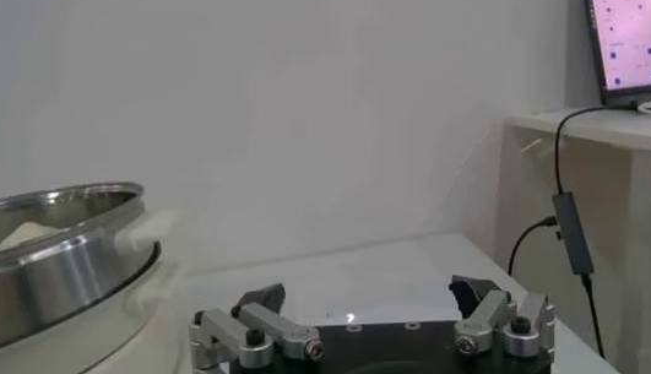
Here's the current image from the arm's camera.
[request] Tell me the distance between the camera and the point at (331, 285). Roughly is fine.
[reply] about 64 centimetres
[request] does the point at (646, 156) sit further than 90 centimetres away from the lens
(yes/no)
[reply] no
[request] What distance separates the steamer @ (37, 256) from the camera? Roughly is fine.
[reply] about 33 centimetres
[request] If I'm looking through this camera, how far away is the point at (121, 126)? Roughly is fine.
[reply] about 67 centimetres
